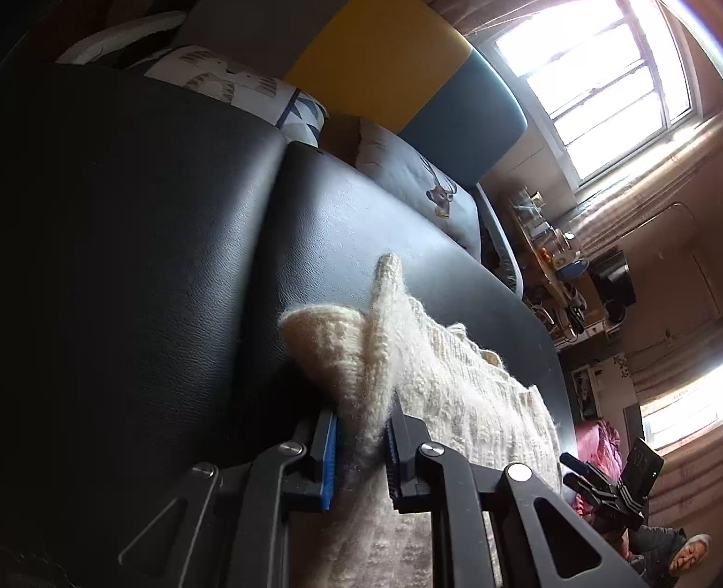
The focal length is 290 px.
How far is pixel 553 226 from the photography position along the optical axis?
4.802 feet

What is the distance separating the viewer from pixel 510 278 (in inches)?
30.60

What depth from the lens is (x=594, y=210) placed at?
1230mm

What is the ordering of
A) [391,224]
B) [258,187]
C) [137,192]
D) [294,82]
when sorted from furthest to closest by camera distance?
[294,82]
[391,224]
[258,187]
[137,192]

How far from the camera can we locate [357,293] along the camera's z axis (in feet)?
0.819

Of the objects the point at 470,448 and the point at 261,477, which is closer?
the point at 261,477

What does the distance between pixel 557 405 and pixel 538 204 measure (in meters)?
1.187

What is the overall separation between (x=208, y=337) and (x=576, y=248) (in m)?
1.791

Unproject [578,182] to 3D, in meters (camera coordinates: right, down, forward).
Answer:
(1.300, -0.704, 1.273)

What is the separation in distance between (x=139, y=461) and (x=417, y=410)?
15.1 cm

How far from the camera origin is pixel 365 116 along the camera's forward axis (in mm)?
727

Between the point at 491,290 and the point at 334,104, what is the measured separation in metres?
0.645

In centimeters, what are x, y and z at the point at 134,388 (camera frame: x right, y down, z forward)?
(-11.6, 4.5, 10.6)

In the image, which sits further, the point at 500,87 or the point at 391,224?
the point at 500,87

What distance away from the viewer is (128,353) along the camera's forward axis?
0.112 meters

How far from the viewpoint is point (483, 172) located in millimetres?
936

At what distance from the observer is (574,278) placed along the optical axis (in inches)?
65.65

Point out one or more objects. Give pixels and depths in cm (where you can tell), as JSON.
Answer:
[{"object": "sweater", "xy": [441, 392], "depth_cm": 16.1}, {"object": "window", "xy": [601, 73]}]
